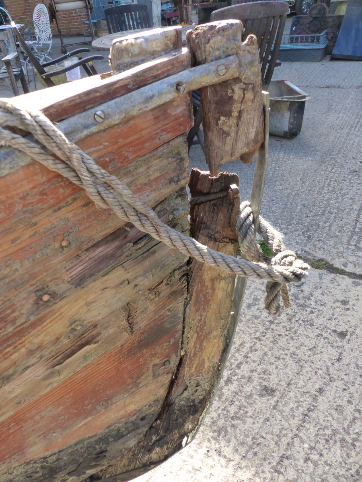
Could you check if the metal planter box at column 285, row 108 is closer to the camera than 1 m? Answer yes or no.
Answer:
No
How far apart, point to point, are the metal planter box at column 285, row 108 and the split weathered timber at column 229, row 95 (m)?
Answer:
1.646 m
Which of the rusted iron fitting at column 214, row 195 and the split weathered timber at column 229, row 95 is at the front, depth-wise?
Answer:
The split weathered timber
What's the length of the vector from pixel column 298, row 271 to the rusted iron fitting at column 214, row 195 (m)?
Answer:
0.196 m
What's the camera's distance to pixel column 164, row 122 (m)?
Answer:
0.762 m
In this picture, how far from the camera is pixel column 87, row 392 (m)?
Answer:
0.911 m
For this image, is pixel column 125, row 59 less than 0.33 m away from the camera? Answer yes or no.
Answer:
No
Distance of pixel column 298, row 271 from the lens (m)?
Answer:
0.860 m
